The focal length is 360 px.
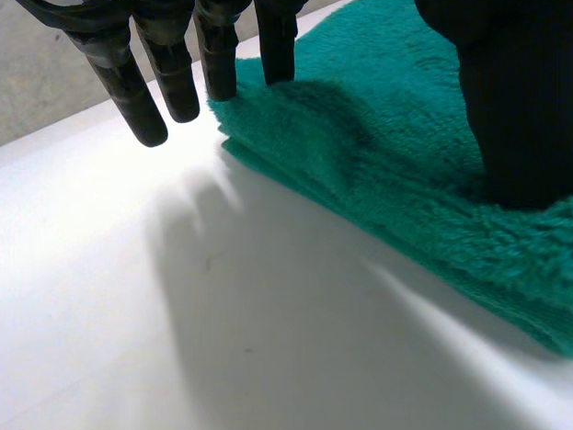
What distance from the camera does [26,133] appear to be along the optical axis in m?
0.544

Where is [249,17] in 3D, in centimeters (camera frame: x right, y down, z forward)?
(-6.1, -32.9, 60.1)

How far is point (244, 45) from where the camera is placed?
58.9 centimetres

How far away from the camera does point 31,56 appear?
0.508 meters

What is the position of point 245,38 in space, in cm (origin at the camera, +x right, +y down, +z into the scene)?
(-7.0, -30.0, 61.0)

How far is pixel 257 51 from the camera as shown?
1.813 ft

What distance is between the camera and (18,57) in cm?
50.3

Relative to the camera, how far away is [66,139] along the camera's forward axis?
462 mm

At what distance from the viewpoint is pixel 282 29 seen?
25.6cm

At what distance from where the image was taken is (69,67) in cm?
53.1

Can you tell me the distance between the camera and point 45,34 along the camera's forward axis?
0.503 m

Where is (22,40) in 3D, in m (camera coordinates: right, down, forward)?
(-0.364, -0.241, 0.497)
